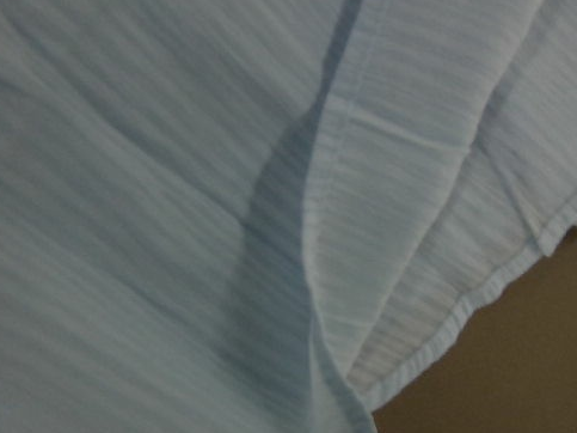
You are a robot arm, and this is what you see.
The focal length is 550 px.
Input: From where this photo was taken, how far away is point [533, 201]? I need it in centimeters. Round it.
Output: I'd estimate 19 centimeters.
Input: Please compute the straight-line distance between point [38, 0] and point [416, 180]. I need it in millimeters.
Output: I'd say 112 millimeters.
